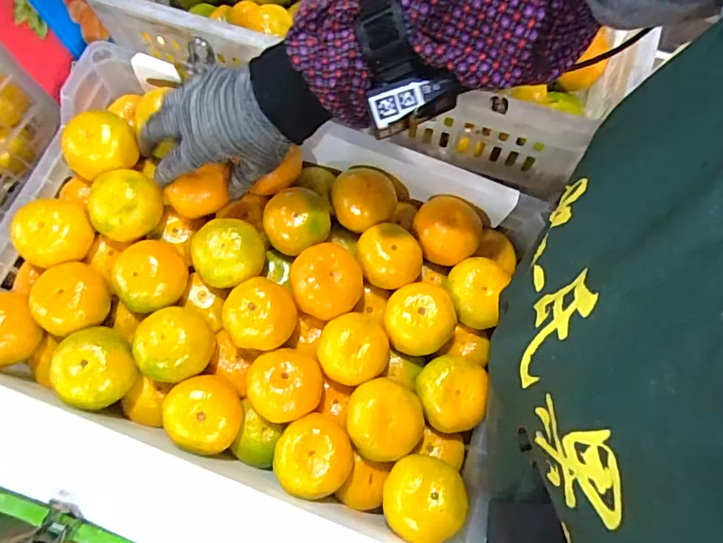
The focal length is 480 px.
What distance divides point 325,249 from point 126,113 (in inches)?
10.76

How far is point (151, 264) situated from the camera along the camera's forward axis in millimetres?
436

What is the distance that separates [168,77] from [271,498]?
410 mm

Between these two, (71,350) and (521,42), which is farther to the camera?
(71,350)

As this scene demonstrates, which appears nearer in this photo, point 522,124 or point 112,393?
point 112,393

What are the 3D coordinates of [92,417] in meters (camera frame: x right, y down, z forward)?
(-0.224, 0.121, 0.394)

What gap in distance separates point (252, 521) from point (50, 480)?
18.6 centimetres

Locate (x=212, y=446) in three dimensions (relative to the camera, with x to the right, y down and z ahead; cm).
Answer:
(-12.8, 15.0, 40.9)

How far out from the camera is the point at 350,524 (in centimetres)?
39.1

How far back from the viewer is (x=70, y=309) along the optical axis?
1.378 ft

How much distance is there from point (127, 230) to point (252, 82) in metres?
0.184

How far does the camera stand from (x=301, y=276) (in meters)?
0.447

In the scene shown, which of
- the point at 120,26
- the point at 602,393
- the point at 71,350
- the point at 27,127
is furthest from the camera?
the point at 27,127

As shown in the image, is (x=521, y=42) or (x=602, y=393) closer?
(x=602, y=393)

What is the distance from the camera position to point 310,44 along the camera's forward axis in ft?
1.164

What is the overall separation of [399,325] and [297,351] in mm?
97

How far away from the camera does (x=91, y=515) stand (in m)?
0.419

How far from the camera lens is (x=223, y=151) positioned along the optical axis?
40.4cm

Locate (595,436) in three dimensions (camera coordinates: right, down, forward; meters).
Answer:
(0.091, 0.064, 0.189)

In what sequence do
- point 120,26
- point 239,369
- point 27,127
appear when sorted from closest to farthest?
point 239,369 < point 120,26 < point 27,127

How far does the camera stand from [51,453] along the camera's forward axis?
1.319ft

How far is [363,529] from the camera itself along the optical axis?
1.270ft

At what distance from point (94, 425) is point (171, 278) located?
0.138 meters
